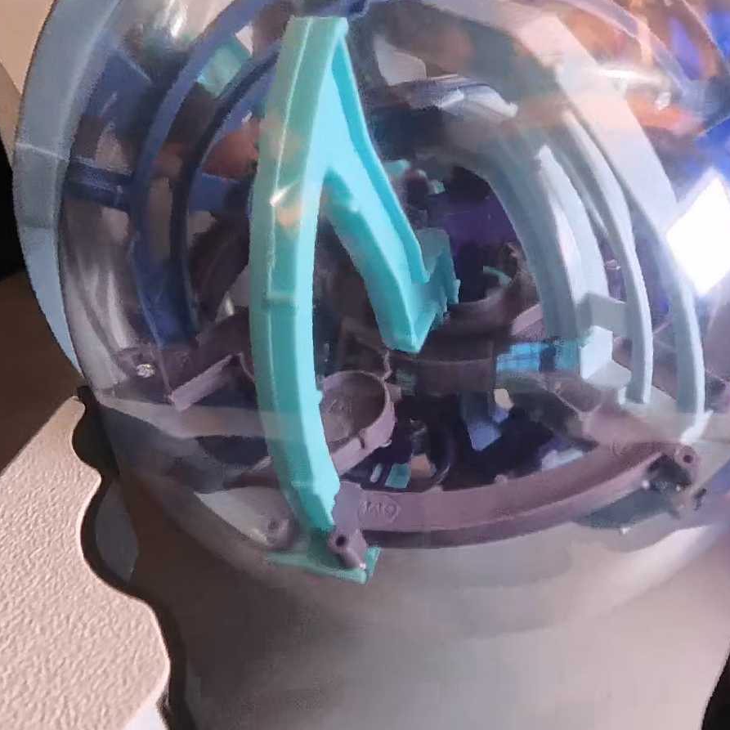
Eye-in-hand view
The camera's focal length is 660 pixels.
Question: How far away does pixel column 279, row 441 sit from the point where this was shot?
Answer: 9.6 cm

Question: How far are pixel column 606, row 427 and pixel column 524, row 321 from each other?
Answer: 2.1 cm

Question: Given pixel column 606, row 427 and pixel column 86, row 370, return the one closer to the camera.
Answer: pixel column 606, row 427

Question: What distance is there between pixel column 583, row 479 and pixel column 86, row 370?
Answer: 8.5 cm

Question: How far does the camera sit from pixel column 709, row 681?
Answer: 17.3 cm

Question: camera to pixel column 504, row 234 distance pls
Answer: 10.1 cm

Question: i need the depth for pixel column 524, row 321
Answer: 9.9 cm

